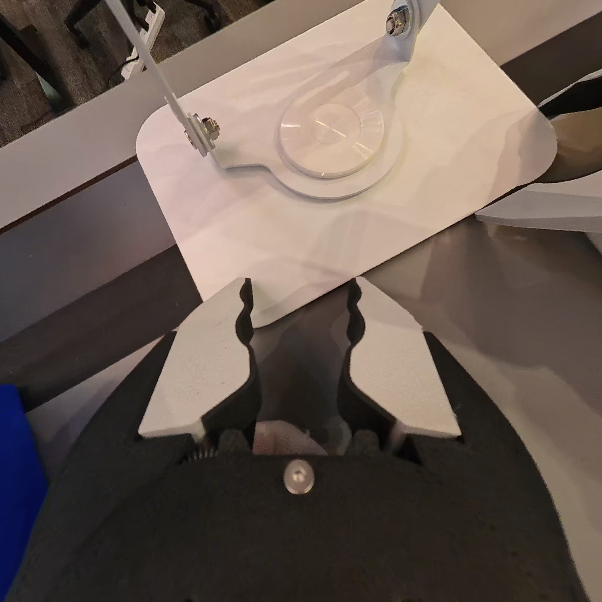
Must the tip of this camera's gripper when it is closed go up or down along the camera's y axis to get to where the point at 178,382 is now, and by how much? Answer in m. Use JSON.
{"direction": "down", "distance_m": 0.034}

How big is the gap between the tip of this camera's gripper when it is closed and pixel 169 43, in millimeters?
1639

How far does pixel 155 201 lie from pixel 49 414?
0.459 ft

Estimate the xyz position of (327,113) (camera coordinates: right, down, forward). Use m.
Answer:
(0.016, -0.115, 0.156)

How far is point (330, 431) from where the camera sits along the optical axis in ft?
0.432

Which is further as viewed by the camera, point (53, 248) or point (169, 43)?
point (169, 43)

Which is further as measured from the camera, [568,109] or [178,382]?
[568,109]

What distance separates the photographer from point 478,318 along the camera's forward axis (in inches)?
5.35

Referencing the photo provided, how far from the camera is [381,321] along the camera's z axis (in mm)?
95

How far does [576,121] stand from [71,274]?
1.060 feet

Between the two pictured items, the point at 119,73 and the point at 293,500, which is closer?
the point at 293,500

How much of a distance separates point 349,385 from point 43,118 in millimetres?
1770

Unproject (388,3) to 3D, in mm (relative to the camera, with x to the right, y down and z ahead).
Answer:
(60, -206, 175)

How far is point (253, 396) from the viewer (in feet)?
0.244

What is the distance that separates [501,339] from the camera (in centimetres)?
13.3

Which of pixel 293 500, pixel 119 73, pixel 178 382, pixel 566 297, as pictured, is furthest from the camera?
pixel 119 73

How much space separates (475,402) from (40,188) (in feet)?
0.885

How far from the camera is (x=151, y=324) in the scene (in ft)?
0.491

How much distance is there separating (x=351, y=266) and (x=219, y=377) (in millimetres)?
95

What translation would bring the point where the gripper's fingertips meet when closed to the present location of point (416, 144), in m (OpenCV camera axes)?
(0.069, -0.084, 0.010)

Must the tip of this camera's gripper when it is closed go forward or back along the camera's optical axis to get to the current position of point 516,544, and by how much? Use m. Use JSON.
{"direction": "back", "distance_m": 0.099}

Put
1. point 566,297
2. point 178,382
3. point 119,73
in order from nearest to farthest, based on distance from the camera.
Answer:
1. point 178,382
2. point 566,297
3. point 119,73

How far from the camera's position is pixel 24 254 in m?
0.165

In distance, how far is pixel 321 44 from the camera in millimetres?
172

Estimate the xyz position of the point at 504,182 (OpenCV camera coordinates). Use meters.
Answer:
(0.117, -0.068, 0.144)

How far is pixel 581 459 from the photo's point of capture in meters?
0.120

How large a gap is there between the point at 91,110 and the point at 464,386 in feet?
0.913
